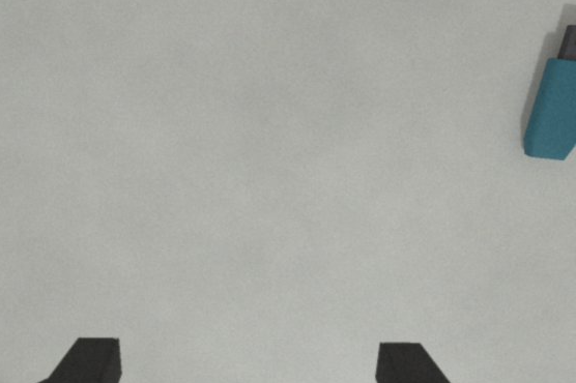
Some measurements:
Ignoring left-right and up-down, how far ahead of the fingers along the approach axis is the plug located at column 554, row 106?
Close to 10.4 cm.
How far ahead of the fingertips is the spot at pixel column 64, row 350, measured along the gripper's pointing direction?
Approximately 11.5 cm.
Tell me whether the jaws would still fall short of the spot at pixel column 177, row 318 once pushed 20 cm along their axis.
no
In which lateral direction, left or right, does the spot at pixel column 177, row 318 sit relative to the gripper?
Hmm, left.
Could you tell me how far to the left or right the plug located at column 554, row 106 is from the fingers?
11.7 cm to the right to line up with the plug located at column 554, row 106.
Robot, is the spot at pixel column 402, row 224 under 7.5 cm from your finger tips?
no
